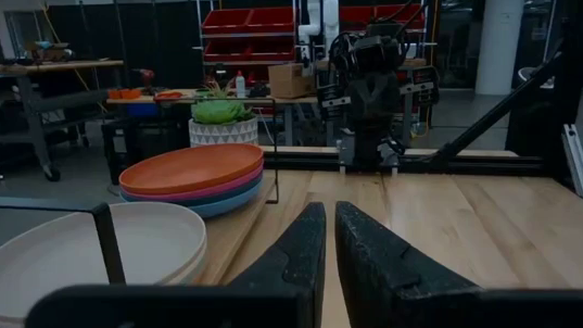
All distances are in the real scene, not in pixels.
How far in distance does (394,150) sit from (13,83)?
358.4 centimetres

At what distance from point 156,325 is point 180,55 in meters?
4.63

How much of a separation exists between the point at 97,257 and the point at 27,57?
3821 millimetres

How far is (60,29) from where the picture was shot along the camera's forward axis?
14.528ft

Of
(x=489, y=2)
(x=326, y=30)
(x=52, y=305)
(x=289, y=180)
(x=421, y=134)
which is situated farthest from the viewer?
(x=489, y=2)

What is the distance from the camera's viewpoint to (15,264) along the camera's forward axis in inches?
12.14

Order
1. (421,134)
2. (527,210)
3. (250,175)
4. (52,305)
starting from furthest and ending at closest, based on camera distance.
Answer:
(421,134) > (527,210) > (250,175) > (52,305)

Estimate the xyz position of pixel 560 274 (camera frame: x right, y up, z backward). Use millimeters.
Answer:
(312, -128, -393)

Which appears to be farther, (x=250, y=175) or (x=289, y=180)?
(x=289, y=180)

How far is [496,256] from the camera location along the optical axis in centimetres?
43.0

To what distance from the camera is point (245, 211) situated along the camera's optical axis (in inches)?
18.86

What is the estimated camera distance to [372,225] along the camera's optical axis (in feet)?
0.28

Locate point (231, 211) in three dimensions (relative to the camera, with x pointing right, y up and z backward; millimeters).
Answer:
(-80, -64, -478)

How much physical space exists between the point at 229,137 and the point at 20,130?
347.5cm

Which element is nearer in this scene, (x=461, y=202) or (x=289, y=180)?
(x=461, y=202)

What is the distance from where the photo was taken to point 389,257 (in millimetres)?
69

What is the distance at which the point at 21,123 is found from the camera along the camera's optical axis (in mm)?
3189

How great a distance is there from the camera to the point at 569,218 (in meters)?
0.52

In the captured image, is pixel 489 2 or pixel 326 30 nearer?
pixel 326 30

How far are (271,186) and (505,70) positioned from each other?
4.69 meters

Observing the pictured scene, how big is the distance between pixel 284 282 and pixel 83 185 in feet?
10.76

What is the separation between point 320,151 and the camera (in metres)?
0.83

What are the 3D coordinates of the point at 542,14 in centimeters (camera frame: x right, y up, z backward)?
(308.5, 183.6, -415.8)
